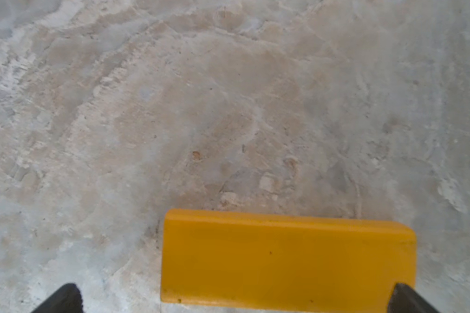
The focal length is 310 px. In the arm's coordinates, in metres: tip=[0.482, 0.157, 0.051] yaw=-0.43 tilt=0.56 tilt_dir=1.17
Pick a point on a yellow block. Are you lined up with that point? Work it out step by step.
Yellow block: at (287, 260)
Where the gripper would land: (232, 275)
Gap right in the image ≈ 0.020 m
Gap up in the image ≈ 0.005 m
Image right, in the arm's axes = (cos(yaw), sin(yaw)) = (cos(-0.43), sin(-0.43)) = (0.909, -0.417)
Image up, in the arm's axes = (-sin(yaw), cos(yaw)) = (0.417, 0.909)
Move = gap right * image right + gap up * image up = 0.020 * (0.909, -0.417) + 0.005 * (0.417, 0.909) = (0.020, -0.004) m
New position = tip + move = (0.482, 0.157) + (0.020, -0.004) = (0.502, 0.153) m
Distance to move = sqrt(0.020^2 + (-0.004)^2) = 0.02040 m
Lined up (within 0.02 m)? 0.02040 >= 0.02, so no
